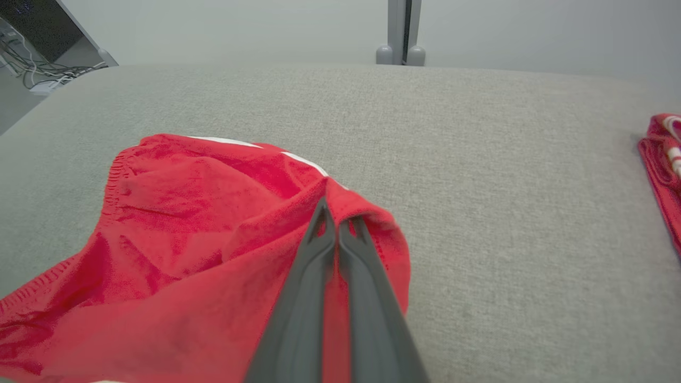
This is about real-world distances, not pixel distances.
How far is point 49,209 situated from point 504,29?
0.758 m

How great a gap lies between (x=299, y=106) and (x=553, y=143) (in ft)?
0.842

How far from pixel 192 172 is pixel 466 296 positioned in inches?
8.84

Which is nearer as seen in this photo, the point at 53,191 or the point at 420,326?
the point at 420,326

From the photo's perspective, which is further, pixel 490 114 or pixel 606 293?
pixel 490 114

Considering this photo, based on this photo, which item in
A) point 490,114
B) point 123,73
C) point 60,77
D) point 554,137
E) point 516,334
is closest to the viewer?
point 516,334

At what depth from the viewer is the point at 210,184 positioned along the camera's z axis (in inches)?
8.20

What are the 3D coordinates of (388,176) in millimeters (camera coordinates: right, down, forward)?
(42, -10, 226)

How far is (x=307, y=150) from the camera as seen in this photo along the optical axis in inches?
10.08

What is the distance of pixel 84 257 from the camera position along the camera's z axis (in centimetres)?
19.0

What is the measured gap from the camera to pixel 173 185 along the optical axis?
20.9 centimetres

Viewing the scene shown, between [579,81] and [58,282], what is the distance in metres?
0.535

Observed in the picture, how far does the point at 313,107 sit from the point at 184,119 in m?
0.164

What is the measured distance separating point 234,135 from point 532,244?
29.0 cm

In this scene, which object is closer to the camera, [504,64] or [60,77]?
[504,64]

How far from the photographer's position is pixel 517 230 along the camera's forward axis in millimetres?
186

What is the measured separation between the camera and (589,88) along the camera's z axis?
0.276 meters

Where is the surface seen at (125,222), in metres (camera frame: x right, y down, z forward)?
(-0.178, 0.028, 0.211)

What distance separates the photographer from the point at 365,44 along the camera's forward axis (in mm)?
600

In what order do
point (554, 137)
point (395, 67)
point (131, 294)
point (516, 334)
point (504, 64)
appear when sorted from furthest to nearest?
point (504, 64), point (395, 67), point (554, 137), point (131, 294), point (516, 334)

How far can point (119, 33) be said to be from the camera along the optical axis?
0.787m

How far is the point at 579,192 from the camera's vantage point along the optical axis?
0.198 metres

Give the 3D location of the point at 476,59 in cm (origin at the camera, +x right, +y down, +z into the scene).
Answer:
(29.9, -28.2, 56.0)
